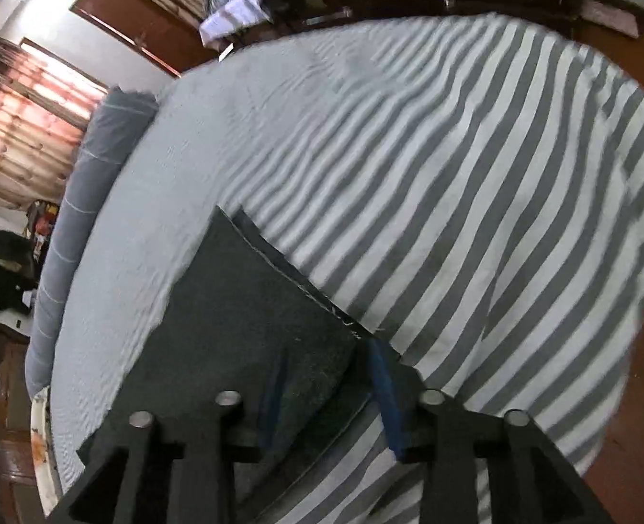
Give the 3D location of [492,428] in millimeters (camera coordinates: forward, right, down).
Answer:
(60, 46, 45)

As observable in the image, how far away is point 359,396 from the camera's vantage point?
0.364ft

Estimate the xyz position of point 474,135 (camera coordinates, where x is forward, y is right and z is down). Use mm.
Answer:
(119, 74, -61)

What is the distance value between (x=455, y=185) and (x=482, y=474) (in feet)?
0.384

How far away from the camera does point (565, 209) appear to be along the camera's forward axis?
8.4 centimetres

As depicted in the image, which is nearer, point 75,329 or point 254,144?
point 254,144

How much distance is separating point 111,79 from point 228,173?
3457 millimetres

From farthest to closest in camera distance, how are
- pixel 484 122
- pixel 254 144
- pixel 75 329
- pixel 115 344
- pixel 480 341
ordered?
pixel 75 329 → pixel 115 344 → pixel 254 144 → pixel 484 122 → pixel 480 341

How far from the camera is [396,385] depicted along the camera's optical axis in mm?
81

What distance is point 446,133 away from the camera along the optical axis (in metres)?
0.128

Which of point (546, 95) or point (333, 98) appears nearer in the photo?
point (546, 95)

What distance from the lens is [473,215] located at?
10.9 centimetres

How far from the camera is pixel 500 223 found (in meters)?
0.101

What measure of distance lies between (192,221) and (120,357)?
0.183m

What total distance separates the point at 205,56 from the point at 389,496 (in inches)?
149.85

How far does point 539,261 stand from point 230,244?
0.584 ft

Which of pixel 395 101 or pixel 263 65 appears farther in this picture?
pixel 263 65

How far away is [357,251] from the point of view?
0.443ft

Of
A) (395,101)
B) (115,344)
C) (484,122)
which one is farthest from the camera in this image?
(115,344)

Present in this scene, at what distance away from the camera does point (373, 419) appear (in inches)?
4.09

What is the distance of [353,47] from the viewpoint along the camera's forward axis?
20.6cm

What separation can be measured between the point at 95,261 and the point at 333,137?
0.663 m

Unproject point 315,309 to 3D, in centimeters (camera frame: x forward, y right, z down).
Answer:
(13.5, -0.3, 2.2)
